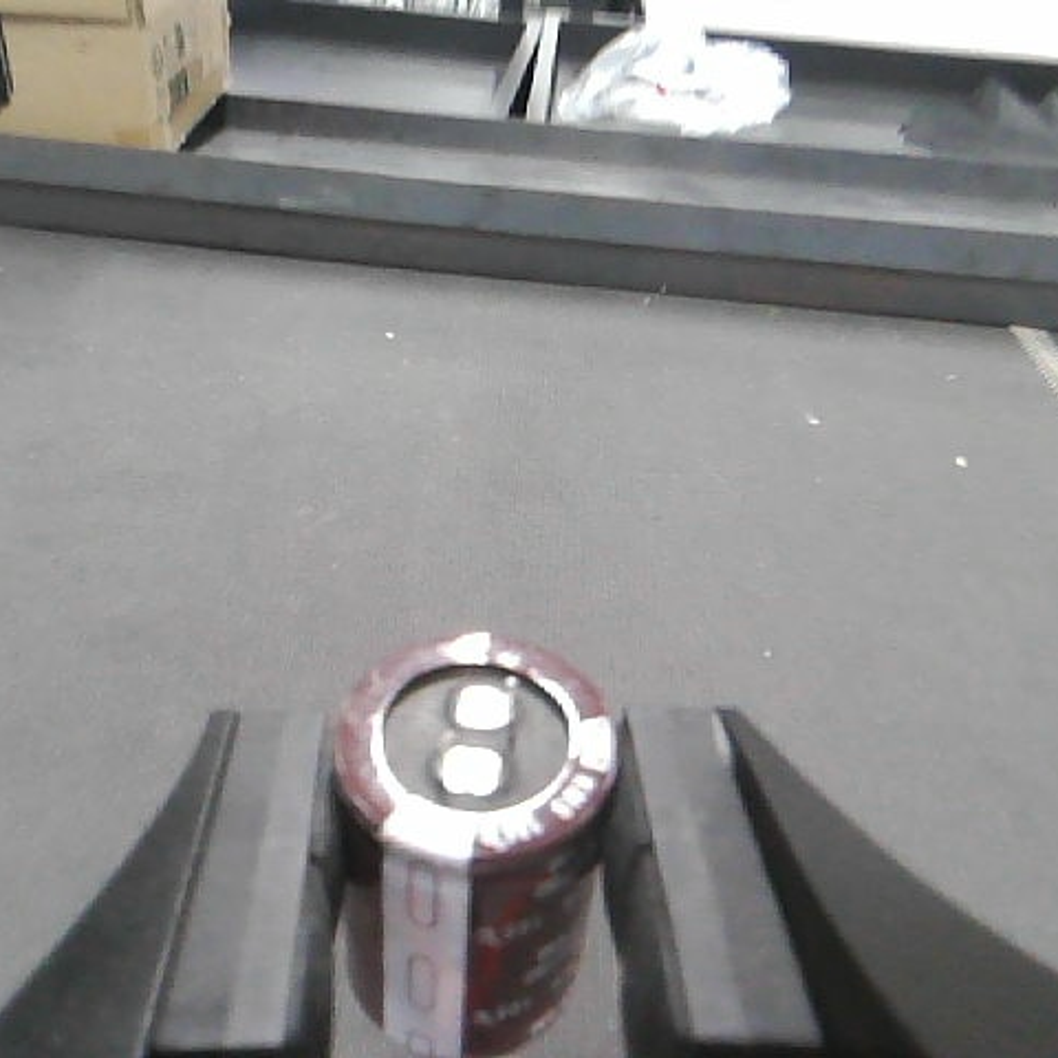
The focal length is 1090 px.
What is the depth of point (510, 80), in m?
1.46
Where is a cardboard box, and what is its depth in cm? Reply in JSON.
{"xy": [100, 71], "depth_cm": 85.8}
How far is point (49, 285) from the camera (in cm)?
82.4
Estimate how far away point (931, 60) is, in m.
1.68
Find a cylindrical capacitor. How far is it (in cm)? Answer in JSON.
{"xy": [477, 743], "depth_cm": 10.9}
